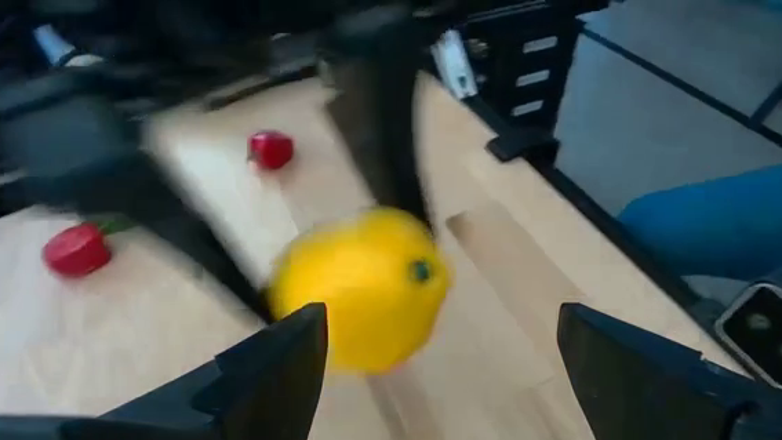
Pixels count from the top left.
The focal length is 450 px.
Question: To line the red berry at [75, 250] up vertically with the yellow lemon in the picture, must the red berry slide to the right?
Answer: Yes.

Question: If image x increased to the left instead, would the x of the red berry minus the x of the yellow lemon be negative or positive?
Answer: Positive.

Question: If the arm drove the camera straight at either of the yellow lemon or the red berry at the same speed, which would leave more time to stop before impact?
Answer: The red berry.

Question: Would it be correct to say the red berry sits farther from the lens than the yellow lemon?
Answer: Yes.

